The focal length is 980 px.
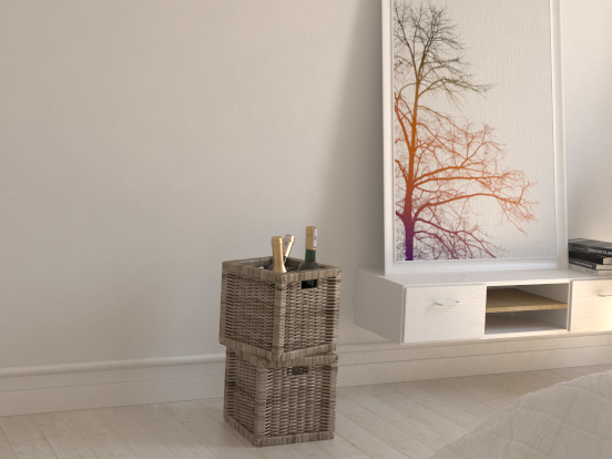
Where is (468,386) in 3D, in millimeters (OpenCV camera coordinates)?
(621, 596, 3906)

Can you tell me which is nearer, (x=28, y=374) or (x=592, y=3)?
(x=28, y=374)

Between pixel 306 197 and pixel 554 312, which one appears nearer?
pixel 306 197

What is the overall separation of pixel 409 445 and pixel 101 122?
144 centimetres

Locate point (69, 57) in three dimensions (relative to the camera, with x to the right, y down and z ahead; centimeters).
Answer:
(-78, -57, 315)

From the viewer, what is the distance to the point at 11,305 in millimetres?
3186

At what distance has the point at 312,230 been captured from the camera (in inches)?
125

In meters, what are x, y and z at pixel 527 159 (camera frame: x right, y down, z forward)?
(0.87, -0.28, 3.93)

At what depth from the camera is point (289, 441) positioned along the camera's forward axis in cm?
314

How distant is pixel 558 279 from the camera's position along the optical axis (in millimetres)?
3786

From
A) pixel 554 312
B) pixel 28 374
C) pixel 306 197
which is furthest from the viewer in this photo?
pixel 554 312

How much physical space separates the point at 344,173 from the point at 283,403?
0.96m

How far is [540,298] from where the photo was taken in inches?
153

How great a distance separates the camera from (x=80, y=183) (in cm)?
323

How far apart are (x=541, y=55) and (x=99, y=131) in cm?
183

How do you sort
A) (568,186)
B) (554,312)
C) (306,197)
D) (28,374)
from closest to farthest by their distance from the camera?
(28,374) → (306,197) → (554,312) → (568,186)

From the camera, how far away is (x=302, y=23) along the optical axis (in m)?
3.52

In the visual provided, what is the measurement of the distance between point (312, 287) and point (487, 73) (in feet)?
4.09

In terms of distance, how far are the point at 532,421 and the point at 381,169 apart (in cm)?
164

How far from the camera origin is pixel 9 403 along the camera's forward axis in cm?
322

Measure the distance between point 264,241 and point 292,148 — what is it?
0.35 meters

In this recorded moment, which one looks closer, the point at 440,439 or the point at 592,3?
the point at 440,439

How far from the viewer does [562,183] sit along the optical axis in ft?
13.1
